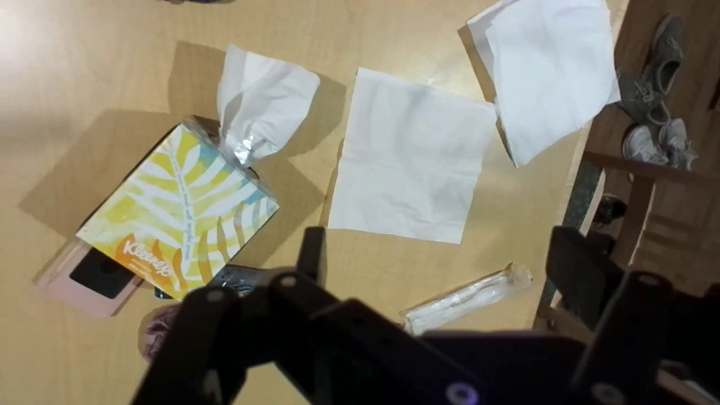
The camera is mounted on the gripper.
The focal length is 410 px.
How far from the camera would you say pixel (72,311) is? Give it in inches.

~18.7 inches.

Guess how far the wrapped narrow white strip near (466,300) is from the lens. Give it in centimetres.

~62.1 centimetres.

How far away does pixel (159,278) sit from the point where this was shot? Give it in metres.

~0.384 metres.

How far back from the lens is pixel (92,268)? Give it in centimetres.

~45.9 centimetres.

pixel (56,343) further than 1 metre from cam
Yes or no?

No.

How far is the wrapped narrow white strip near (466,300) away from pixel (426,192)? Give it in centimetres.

~18.5 centimetres.

